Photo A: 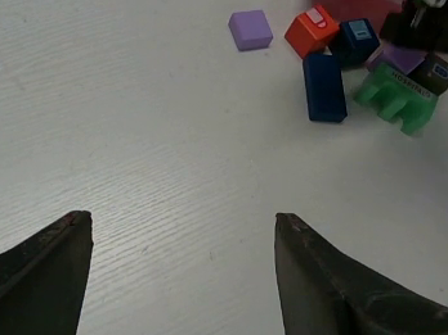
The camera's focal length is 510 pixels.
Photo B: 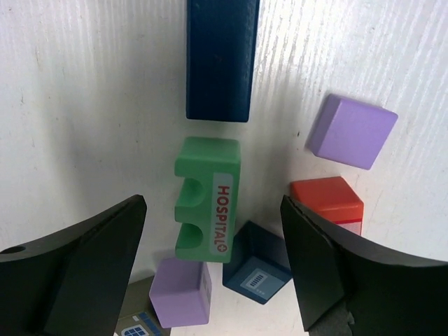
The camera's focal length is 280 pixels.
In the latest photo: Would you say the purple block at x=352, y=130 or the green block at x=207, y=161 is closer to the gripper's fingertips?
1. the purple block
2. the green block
2
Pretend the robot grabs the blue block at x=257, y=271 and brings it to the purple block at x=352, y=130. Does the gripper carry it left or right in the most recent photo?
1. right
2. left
1
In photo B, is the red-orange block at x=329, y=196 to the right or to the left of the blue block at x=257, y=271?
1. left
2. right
2
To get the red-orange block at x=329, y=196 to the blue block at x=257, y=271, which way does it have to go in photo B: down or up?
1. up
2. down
2
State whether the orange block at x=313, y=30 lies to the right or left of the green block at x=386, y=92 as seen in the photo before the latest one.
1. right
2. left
2
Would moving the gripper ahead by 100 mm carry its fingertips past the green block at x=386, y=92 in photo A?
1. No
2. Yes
1
